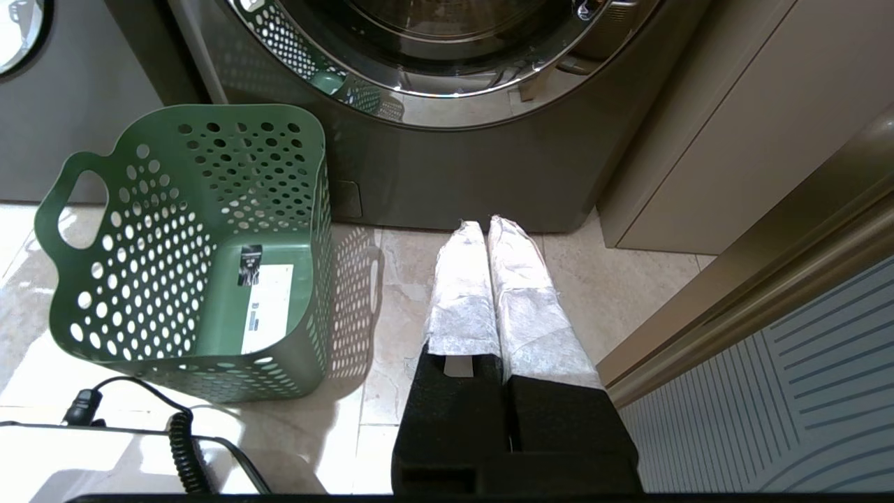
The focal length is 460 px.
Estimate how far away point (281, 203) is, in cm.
80.7
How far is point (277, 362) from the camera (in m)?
0.54
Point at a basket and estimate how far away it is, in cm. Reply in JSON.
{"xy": [140, 265], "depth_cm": 61.7}
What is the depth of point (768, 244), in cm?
38.9
